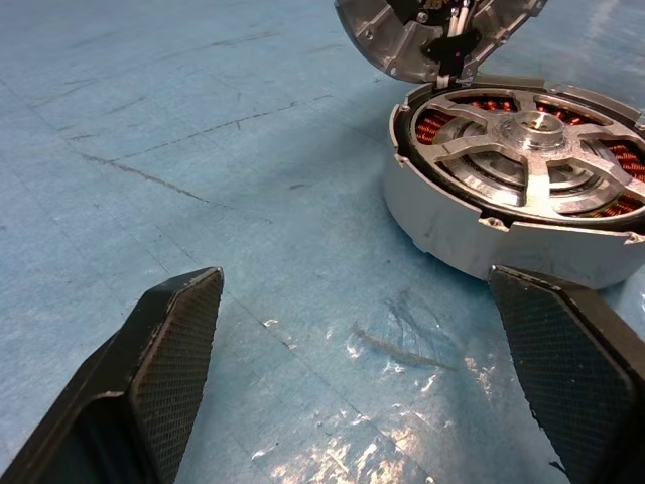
Prompt: Let me know the depth of the spoked rotor at x=529, y=141.
Response: 12.2 centimetres

Prompt: I'm trying to figure out how much farther back the spot at pixel x=45, y=171 is than the spot at pixel x=320, y=458. Any idea?
Response: 6.7 centimetres

Prompt: What's the camera's distance to the spot at pixel x=353, y=139?
Response: 18.4 centimetres

